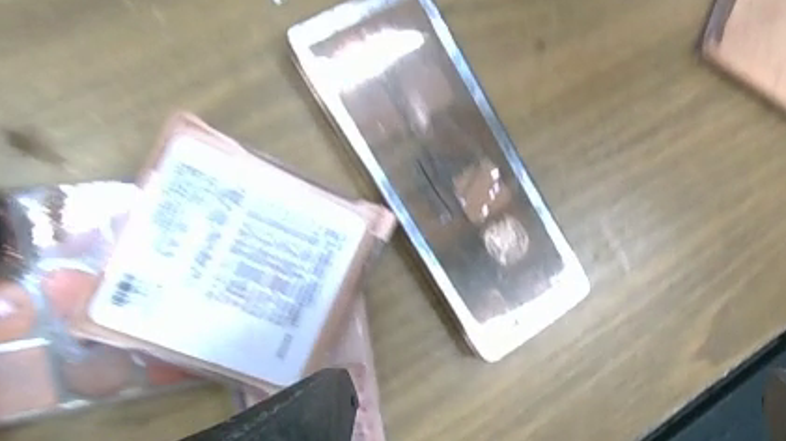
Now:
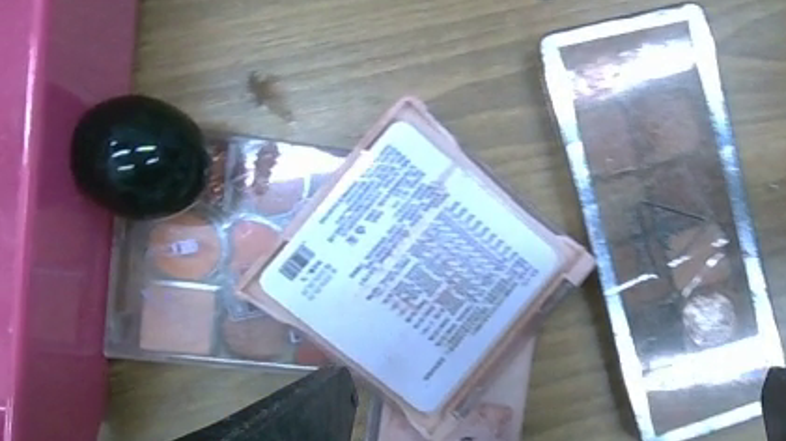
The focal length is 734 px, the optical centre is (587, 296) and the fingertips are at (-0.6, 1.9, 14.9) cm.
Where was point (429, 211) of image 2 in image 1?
[234, 211]
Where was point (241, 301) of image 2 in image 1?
[77, 342]
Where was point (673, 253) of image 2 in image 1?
[459, 192]
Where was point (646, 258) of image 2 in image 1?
[439, 203]
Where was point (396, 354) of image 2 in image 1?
[247, 343]
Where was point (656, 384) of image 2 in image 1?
[479, 306]
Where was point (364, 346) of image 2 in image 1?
[217, 345]
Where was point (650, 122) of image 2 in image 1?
[407, 87]
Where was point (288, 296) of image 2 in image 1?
[124, 321]
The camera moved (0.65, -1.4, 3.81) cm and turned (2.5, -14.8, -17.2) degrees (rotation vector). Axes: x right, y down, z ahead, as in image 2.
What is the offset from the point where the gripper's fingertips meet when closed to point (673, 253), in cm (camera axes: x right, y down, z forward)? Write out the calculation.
In image 1: (459, 192)
Lens distortion: small
Corrected for the turn = (459, 192) rotated by (-2.5, 14.8, 17.2) degrees = (679, 220)
Disparity in y = 220 - 253 = -33 px
Pixels from centre = 220 - 296 = -76 px
Depth = (focal length * move down - pixels from centre * move ahead) / disparity = (734 * (-1.4) - (-76) * 3.81) / (-33) = (-1027.6 - (-289.56)) / (-33) = -738.04 / (-33) = 22.4 cm
Right of the camera = (x - centre x) * depth / focal length = (673 - 587) * 22.4 / 734 = 2.6 cm
Down from the camera = (y - centre y) * depth / focal length = (253 - 296) * 22.4 / 734 = -1.3 cm
Offset = (right, down, depth) - fingertips = (2.6, -1.3, 22.4) - (-0.6, 1.9, 14.9) = (3.2, -3.2, 7.5) cm
Between the fingers? no
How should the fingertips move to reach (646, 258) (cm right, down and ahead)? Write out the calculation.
In image 1: (439, 203)
Lens distortion: small
Corrected for the turn = (439, 203) rotated by (-2.5, 14.8, 17.2) degrees = (657, 225)
Disparity in y = 225 - 258 = -33 px
Pixels from centre = 225 - 296 = -71 px
Depth = (focal length * move down - pixels from centre * move ahead) / disparity = (734 * (-1.4) - (-71) * 3.81) / (-33) = (-1027.6 - (-270.51)) / (-33) = -757.09 / (-33) = 22.9 cm
Right of the camera = (x - centre x) * depth / focal length = (646 - 587) * 22.9 / 734 = 1.8 cm
Down from the camera = (y - centre y) * depth / focal length = (258 - 296) * 22.9 / 734 = -1.2 cm
Offset = (right, down, depth) - fingertips = (1.8, -1.2, 22.9) - (-0.6, 1.9, 14.9) = (2.4, -3.1, 8.0) cm
Between the fingers? no
